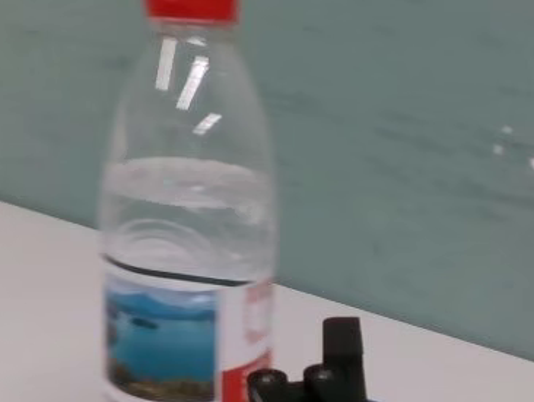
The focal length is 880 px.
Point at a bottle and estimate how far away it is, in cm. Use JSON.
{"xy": [188, 224], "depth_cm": 29.3}
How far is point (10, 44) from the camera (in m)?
0.778
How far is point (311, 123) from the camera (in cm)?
62.3
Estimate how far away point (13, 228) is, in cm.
75.0
